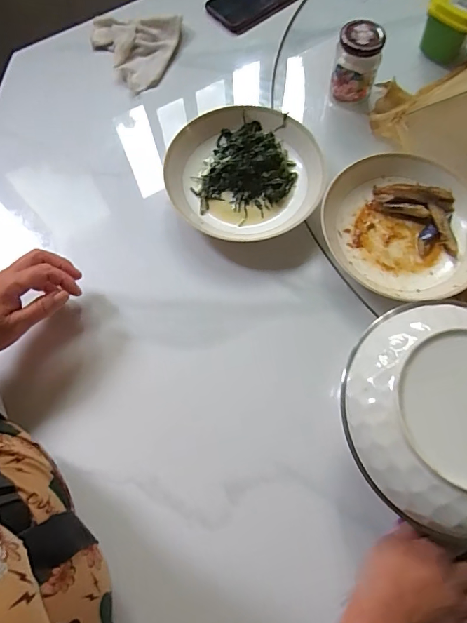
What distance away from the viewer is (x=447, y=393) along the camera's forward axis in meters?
0.351

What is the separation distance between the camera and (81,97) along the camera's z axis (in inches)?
24.81

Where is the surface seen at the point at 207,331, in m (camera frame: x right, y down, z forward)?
(-0.030, 0.022, 0.493)

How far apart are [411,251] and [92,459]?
0.431m

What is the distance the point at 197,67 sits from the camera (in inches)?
25.06

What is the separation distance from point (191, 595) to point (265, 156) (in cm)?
49.6

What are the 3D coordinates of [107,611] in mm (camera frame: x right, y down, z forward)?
(-92, 220, 331)

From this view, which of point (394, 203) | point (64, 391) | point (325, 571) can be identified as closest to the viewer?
point (325, 571)

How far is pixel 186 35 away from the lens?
65.0 centimetres

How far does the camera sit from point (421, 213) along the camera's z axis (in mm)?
510

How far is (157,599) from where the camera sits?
0.412 meters

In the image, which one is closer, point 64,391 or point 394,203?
point 64,391

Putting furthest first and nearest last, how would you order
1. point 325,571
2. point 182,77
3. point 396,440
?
point 182,77, point 325,571, point 396,440

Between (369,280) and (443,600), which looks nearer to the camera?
(443,600)

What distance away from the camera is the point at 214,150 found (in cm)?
56.1

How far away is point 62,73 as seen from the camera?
2.103 ft

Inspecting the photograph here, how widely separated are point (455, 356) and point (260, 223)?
0.886 ft

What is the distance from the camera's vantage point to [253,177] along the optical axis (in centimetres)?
53.0

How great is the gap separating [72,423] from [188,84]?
504 mm

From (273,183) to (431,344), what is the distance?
0.283 meters

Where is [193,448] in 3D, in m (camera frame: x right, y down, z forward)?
(-0.041, 0.143, 0.455)

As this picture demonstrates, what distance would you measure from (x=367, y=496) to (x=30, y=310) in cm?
37.3

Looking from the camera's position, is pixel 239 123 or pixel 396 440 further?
pixel 239 123
